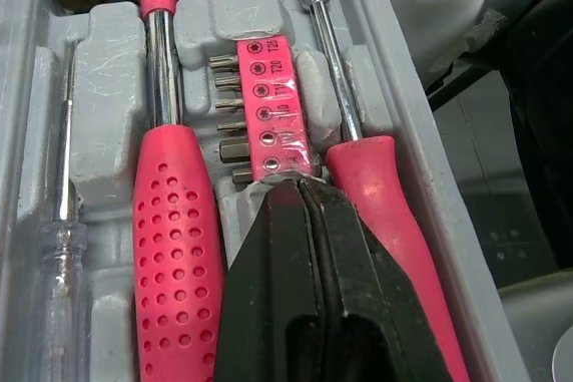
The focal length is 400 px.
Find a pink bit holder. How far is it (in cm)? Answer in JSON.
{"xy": [264, 102], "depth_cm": 10.6}
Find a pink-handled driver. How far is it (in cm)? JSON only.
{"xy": [385, 204], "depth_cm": 9.2}
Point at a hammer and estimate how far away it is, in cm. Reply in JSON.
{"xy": [161, 113], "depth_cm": 11.0}
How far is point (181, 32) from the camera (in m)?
0.117
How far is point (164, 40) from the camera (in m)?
0.118
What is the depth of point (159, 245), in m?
0.091
